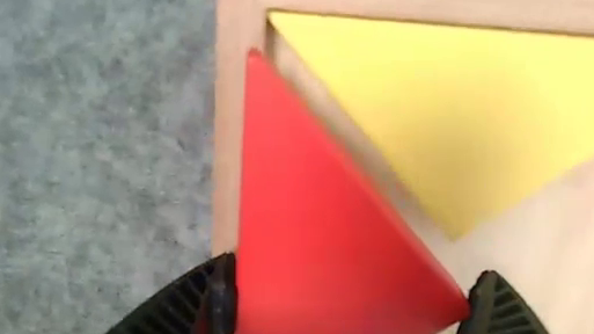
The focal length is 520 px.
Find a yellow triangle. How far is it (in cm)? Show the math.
Location: (456, 109)
Edge pixels: (443, 229), (459, 26)
Size in pixels = √((459 − 443)² + (229 − 26)²) = 204 px
Physical size ≈ 4.8 cm
Depth = focal length × physical size ÷ size in pixels = 520 × 4.8 ÷ 204 = 12.2 cm
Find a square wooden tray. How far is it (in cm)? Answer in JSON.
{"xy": [237, 51], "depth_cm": 10.5}
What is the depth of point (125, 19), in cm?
11.1
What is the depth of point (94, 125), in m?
0.123
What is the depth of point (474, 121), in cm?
11.7
